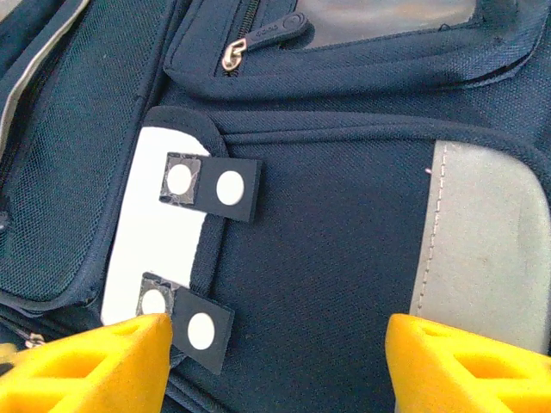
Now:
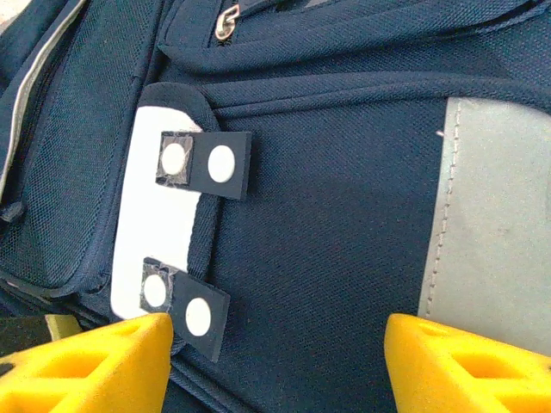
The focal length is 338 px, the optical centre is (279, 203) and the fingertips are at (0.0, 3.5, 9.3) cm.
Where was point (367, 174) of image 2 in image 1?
[363, 203]
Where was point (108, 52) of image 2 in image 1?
[107, 68]
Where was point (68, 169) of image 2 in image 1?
[61, 181]
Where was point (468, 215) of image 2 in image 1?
[452, 244]
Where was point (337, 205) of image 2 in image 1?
[336, 230]
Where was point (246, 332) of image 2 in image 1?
[248, 346]
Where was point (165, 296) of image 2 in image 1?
[164, 309]
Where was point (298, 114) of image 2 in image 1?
[301, 146]
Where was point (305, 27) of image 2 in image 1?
[309, 68]
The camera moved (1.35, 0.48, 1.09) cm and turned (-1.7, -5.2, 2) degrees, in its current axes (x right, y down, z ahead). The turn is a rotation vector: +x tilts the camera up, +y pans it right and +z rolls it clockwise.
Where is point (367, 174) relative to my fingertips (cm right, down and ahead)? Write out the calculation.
Same point in image 1: (363, 203)
Lens distortion: small
With the camera's turn undone = (363, 203) rotated by (1.7, 5.2, -2) degrees = (396, 189)
Shift in x = 396 - 367 = 29 px
Pixels from centre = 396 - 279 = 117 px
Depth = (focal length · move right - pixels from centre · move ahead) / shift = (338 · 1.35 - 117 · 1.09) / 29 = (456.3 - 127.53) / 29 = 328.77 / 29 = 11.3 cm
Right of the camera = (x - centre x) · depth / focal length = (367 - 279) · 11.3 / 338 = 2.9 cm
Down from the camera = (y - centre y) · depth / focal length = (174 - 203) · 11.3 / 338 = -1.0 cm
Offset = (right, down, depth) - fingertips = (2.9, -1.0, 11.3) - (0.0, 3.5, 9.3) = (2.9, -4.5, 2.0) cm
Between the fingers? no
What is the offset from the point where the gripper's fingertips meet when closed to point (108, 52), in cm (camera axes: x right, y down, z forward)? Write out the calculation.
Same point in image 1: (107, 68)
Lens distortion: small
With the camera's turn undone = (107, 68) rotated by (1.7, 5.2, -2) degrees = (138, 68)
Shift in x = 138 - 108 = 30 px
Pixels from centre = 138 - 279 = -141 px
Depth = (focal length · move right - pixels from centre · move ahead) / shift = (338 · 1.35 - (-141) · 1.09) / 30 = (456.3 - (-153.69)) / 30 = 609.99 / 30 = 20.3 cm
Right of the camera ≈ -10.4 cm
Down from the camera ≈ -9.2 cm
Offset = (right, down, depth) - fingertips = (-10.4, -9.2, 20.3) - (0.0, 3.5, 9.3) = (-10.4, -12.7, 11.0) cm
Between the fingers? no
